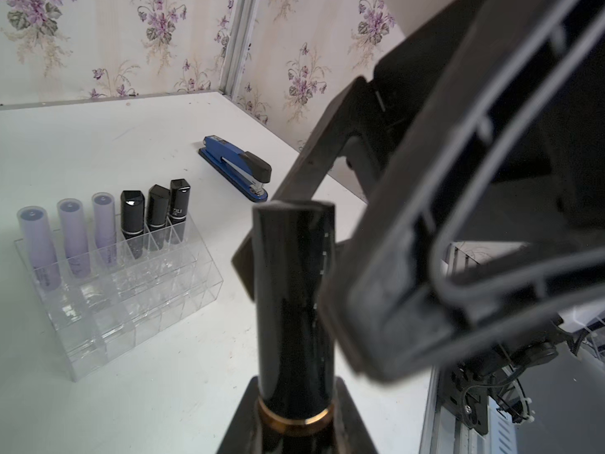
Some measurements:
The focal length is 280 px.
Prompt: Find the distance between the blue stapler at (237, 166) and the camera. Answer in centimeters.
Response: 50 centimeters

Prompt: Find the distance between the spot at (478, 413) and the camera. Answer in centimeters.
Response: 37 centimeters

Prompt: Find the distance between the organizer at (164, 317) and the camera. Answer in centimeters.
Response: 30 centimeters

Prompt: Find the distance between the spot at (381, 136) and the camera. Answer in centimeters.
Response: 11 centimeters

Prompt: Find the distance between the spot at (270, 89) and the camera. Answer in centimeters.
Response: 79 centimeters

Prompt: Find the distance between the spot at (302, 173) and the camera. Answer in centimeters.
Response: 9 centimeters

